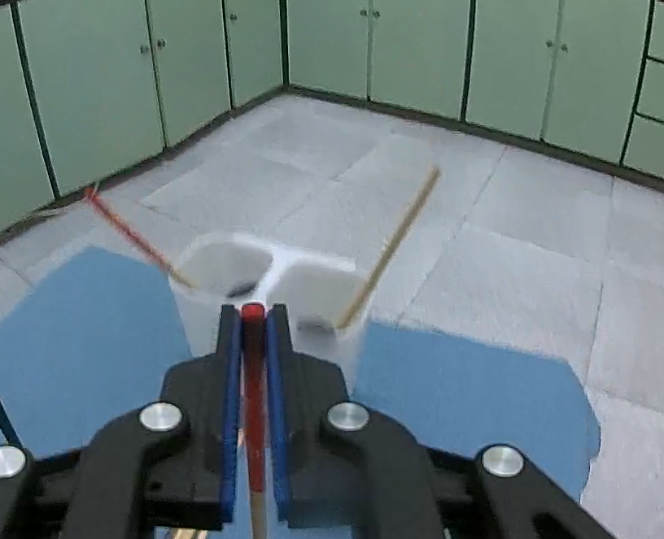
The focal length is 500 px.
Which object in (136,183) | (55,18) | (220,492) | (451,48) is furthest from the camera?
(451,48)

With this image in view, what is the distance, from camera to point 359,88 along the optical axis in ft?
7.317

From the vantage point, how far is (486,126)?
79.51 inches

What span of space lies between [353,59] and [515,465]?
2.308 meters

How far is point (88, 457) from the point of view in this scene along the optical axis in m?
0.064

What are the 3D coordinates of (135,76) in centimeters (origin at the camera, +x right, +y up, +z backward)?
(-67.6, 66.6, -154.7)

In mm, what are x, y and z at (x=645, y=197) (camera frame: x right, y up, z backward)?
(1274, 234, -1707)

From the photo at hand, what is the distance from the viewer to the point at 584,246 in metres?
1.462

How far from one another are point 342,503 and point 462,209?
1.623m

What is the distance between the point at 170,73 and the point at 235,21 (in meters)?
0.448

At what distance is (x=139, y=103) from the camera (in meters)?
1.610

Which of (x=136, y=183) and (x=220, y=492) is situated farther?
(x=136, y=183)

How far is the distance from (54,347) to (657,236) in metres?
1.796

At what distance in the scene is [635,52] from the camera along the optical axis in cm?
150.1

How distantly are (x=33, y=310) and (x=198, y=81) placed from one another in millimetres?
1580

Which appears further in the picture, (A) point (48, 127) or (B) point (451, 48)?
(B) point (451, 48)

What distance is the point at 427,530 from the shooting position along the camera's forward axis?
0.058 metres

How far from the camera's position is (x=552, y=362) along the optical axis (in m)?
0.468

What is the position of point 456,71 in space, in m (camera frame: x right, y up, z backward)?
(0.550, 0.812, -1.947)

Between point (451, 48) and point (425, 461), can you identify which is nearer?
point (425, 461)

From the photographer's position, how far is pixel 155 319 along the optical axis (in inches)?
19.50

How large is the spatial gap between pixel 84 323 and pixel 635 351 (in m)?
1.251

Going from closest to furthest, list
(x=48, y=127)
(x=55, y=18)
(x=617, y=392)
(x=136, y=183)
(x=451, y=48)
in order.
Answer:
(x=617, y=392) < (x=55, y=18) < (x=48, y=127) < (x=136, y=183) < (x=451, y=48)
